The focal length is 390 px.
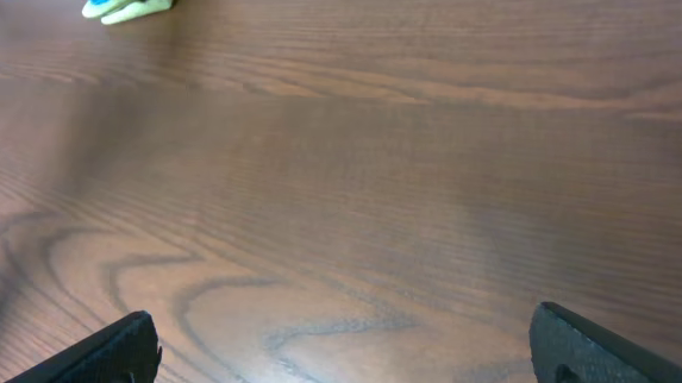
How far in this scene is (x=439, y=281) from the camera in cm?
27.0

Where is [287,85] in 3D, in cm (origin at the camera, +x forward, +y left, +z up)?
(40.0, 5.6, 11.0)

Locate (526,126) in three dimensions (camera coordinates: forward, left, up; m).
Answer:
(0.300, -0.143, 0.050)

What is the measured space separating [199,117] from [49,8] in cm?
49.2

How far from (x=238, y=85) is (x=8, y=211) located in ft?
1.071

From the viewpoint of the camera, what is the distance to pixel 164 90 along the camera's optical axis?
462mm

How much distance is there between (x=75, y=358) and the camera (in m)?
0.068

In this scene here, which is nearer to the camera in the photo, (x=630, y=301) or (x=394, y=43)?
(x=630, y=301)

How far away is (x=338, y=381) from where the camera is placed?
263 millimetres

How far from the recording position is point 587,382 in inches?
2.91

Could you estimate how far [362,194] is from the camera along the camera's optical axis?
31.8 cm

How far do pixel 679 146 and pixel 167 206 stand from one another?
0.420 meters

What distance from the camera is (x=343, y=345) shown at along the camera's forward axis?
272mm

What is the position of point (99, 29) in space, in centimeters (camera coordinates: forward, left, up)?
(57.7, 36.7, 24.7)

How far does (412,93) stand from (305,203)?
13.7 centimetres

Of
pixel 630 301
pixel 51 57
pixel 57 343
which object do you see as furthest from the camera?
pixel 51 57

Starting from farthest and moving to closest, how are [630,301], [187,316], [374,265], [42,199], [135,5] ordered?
1. [135,5]
2. [42,199]
3. [187,316]
4. [374,265]
5. [630,301]

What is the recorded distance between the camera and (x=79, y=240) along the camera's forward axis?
39.9 centimetres

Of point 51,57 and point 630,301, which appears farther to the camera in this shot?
point 51,57

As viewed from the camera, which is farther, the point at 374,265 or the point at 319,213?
the point at 319,213

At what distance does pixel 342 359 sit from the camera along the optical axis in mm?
268

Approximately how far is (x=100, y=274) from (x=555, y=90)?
439mm
